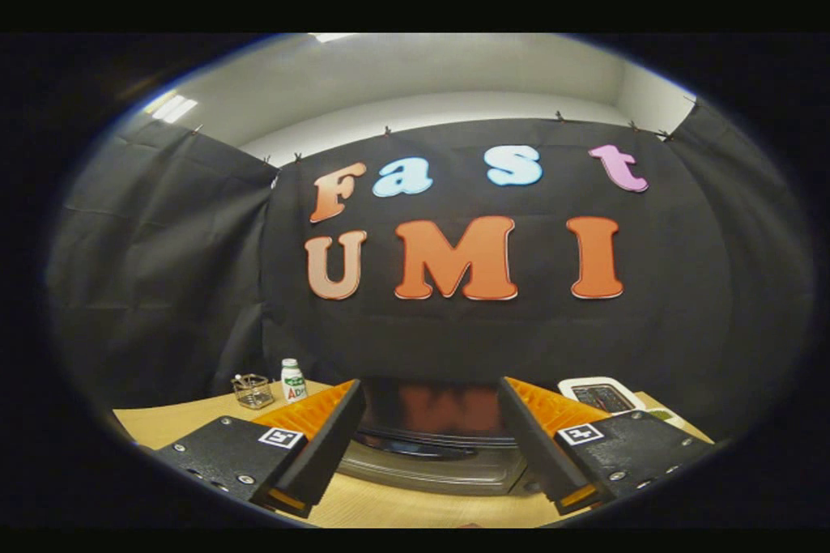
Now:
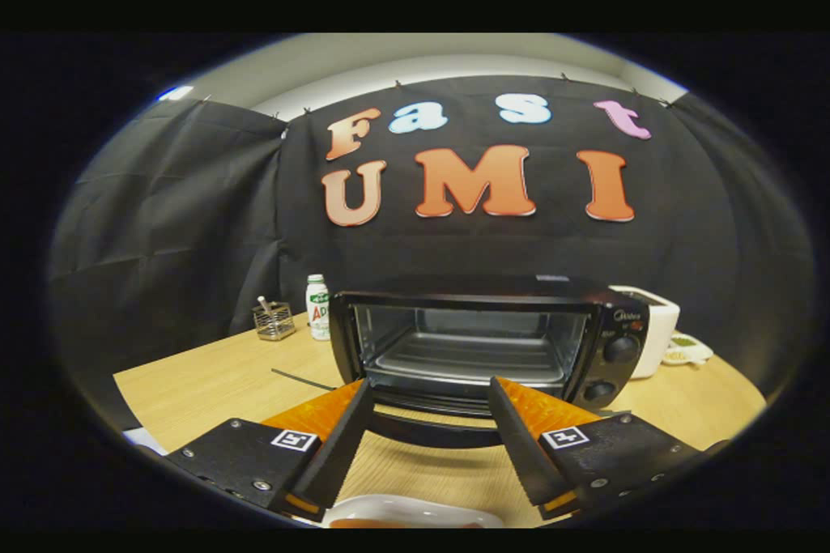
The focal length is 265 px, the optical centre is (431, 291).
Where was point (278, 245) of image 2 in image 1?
[262, 308]
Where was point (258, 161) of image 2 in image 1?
[245, 214]
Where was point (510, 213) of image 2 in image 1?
[490, 297]
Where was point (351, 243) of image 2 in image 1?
[332, 316]
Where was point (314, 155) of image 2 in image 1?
[300, 212]
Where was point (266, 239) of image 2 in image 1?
[250, 300]
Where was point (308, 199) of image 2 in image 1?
[292, 262]
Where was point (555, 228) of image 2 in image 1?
[537, 311]
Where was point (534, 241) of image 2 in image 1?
[515, 325]
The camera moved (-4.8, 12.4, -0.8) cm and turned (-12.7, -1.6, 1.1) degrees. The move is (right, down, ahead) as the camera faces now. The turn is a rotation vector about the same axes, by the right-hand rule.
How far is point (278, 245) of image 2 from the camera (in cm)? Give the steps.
Match in image 1: (262, 308)
Lens distortion: too large to triangulate
Depth ~ 123.3 cm
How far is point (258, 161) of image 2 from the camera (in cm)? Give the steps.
Match in image 1: (245, 214)
Lens distortion: too large to triangulate
Depth ~ 102.4 cm
